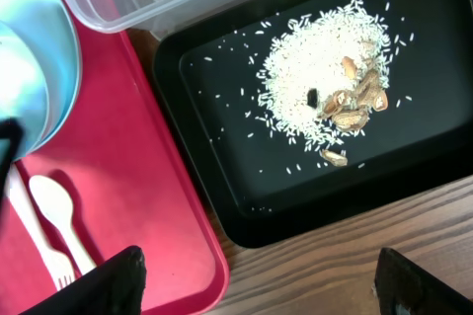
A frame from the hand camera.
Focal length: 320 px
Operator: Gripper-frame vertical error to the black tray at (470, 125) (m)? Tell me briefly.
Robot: Shift 0.03m down.
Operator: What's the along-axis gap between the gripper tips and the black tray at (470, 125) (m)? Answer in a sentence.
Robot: To be level with the black tray at (470, 125), the gripper must still advance 0.19m.
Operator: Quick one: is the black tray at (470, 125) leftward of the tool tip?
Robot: nope
